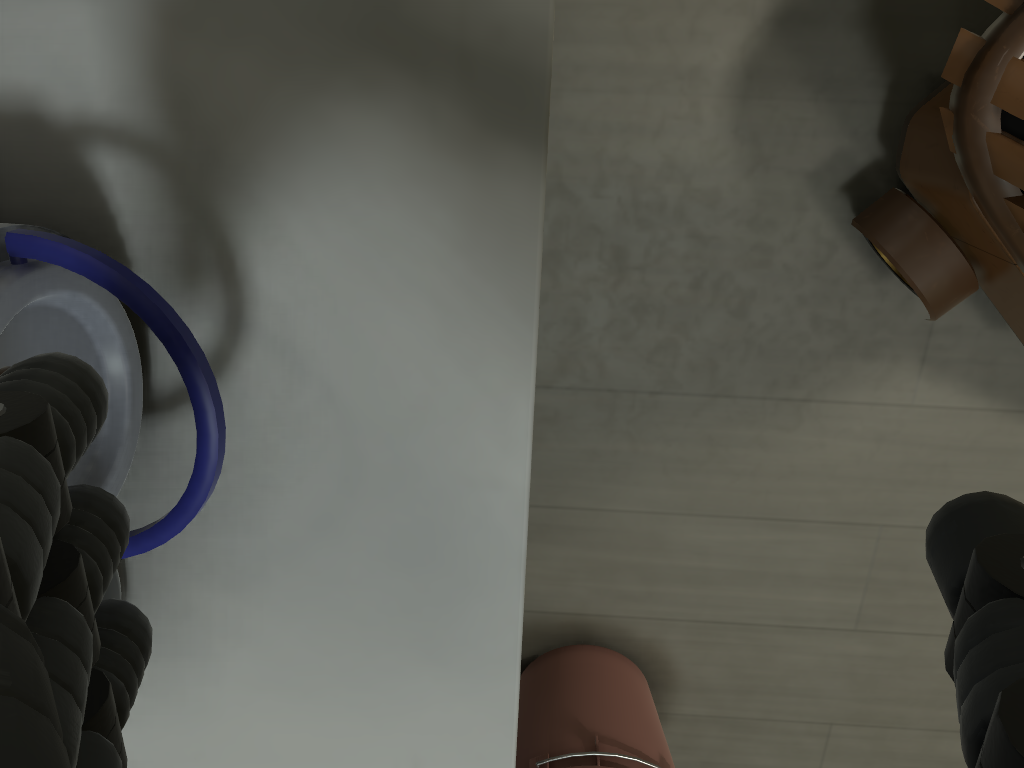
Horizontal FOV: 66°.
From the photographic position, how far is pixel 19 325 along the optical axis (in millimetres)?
171

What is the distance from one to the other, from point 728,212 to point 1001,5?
355 mm

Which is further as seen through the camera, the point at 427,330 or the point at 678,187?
the point at 678,187

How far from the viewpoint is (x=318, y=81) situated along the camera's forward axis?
190mm

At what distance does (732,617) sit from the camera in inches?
45.53

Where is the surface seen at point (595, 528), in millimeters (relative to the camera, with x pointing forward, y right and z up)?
(1109, 117, -202)

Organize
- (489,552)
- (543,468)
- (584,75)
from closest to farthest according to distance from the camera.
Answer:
(489,552), (584,75), (543,468)

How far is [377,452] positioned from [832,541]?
101.7cm

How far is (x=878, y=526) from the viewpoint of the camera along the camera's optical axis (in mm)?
1088

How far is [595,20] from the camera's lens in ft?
2.83

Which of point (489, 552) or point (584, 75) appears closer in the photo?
point (489, 552)

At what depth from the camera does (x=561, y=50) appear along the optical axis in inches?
34.47

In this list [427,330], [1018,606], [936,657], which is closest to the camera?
[1018,606]

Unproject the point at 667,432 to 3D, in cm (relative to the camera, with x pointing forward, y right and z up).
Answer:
(104.7, 20.6, -6.4)

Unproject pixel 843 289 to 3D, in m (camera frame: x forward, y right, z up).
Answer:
(0.964, 0.404, 0.115)

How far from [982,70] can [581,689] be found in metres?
0.86

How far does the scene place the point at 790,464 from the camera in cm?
105.7

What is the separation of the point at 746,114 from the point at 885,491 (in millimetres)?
537

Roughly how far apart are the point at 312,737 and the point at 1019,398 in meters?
1.03

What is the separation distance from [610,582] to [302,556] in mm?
952

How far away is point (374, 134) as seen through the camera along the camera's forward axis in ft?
0.64

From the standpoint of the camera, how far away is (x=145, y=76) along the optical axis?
0.19 m

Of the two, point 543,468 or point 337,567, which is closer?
point 337,567
